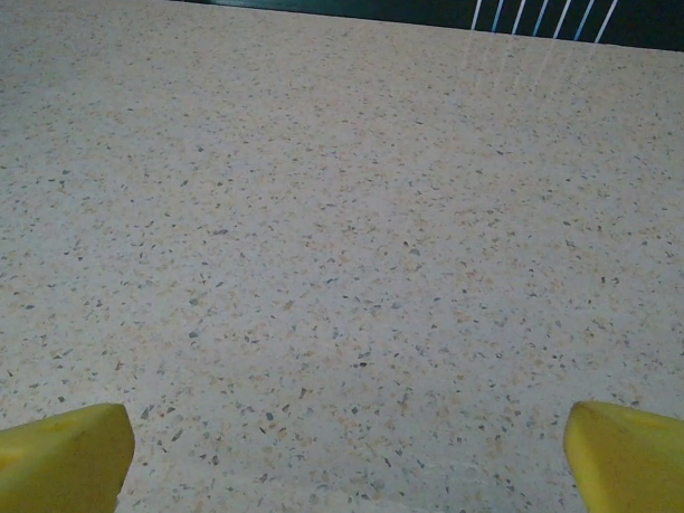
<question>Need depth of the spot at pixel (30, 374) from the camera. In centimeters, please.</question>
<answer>17.4 cm</answer>
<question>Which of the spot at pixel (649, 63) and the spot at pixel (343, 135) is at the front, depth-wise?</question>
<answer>The spot at pixel (343, 135)</answer>
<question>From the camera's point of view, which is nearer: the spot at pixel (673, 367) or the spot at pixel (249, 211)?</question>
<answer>The spot at pixel (673, 367)</answer>
